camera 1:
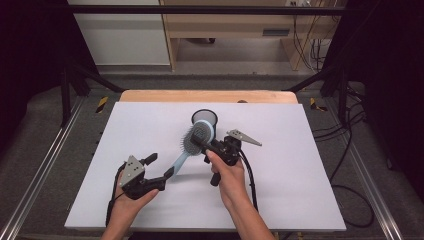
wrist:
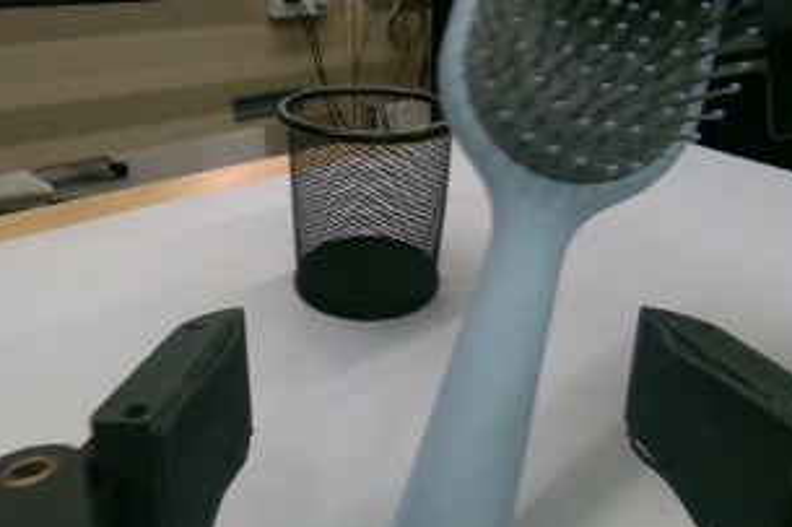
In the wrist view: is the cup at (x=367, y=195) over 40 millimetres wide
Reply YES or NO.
YES
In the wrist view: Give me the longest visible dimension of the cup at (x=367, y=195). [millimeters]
123 millimetres
